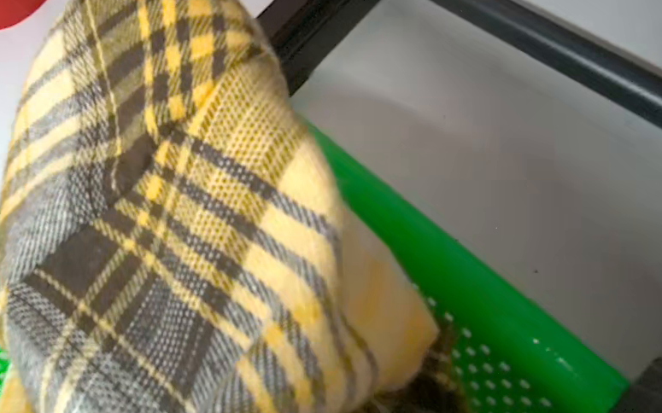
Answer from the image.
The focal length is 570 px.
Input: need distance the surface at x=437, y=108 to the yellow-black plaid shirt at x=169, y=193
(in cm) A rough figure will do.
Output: about 26 centimetres
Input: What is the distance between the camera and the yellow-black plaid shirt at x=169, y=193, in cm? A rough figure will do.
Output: about 11 centimetres
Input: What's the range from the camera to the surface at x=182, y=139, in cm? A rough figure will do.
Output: about 11 centimetres
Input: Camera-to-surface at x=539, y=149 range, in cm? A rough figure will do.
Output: about 33 centimetres
